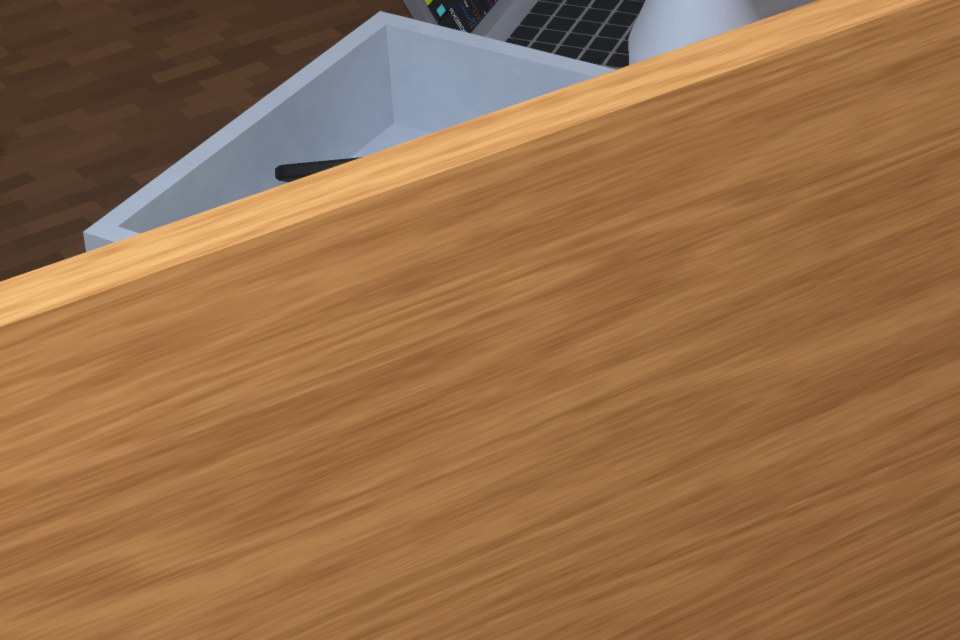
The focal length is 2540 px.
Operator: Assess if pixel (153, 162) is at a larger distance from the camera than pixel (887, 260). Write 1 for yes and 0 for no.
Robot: 1
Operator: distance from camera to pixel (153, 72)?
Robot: ~1.74 metres
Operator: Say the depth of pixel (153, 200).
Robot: ~1.45 metres
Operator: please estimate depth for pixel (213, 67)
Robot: ~1.74 metres
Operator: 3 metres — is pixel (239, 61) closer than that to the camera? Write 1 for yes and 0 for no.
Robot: 1
